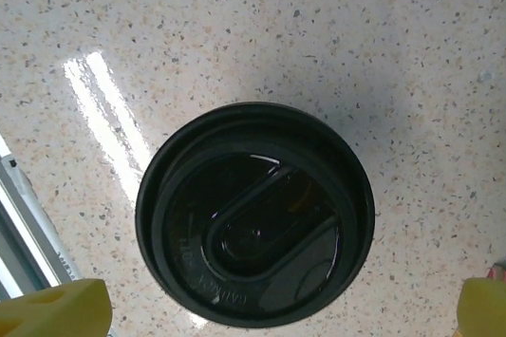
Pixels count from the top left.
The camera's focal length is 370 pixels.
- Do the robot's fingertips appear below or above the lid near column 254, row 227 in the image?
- Below.
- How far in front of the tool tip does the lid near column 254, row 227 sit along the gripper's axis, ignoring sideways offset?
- Roughly 0.038 m.
